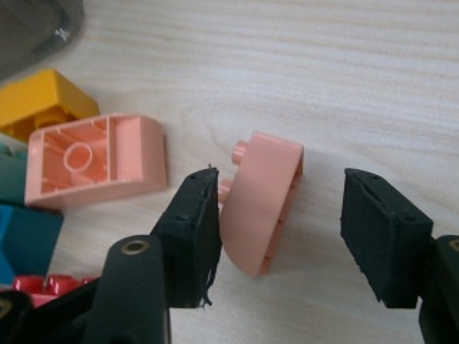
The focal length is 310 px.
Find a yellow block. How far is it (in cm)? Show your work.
Pixel: (40, 101)
Endpoints: (30, 76), (48, 124)
Size in pixels = √((48 − 30)² + (124 − 76)²) = 51 px
True size ≈ 2.2 cm
Distance = focal length × true size / size in pixels = 310 × 2.2 / 51 = 13.4 cm
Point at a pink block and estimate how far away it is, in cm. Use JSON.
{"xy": [263, 199], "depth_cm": 9.8}
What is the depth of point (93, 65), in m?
0.173
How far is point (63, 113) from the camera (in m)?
0.138
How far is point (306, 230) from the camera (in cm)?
13.2
